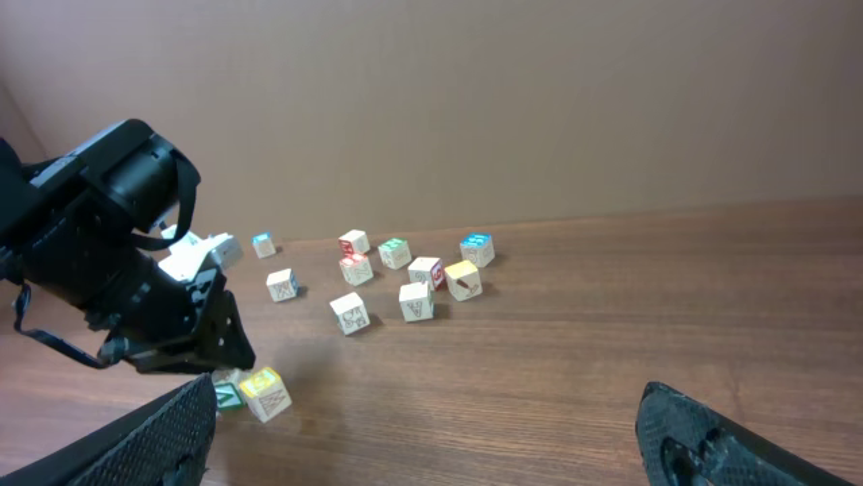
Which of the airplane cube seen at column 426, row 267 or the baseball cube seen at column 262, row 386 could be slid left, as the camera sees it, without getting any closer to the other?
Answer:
the baseball cube
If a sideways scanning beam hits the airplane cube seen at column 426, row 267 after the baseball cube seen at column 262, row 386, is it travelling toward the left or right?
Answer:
right
